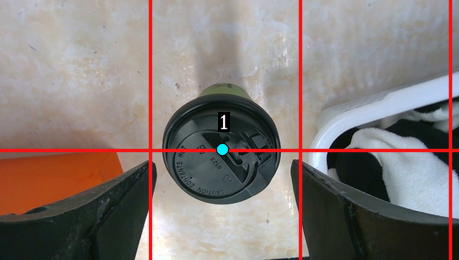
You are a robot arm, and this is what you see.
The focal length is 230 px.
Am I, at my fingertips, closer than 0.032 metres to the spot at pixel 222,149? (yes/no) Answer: Yes.
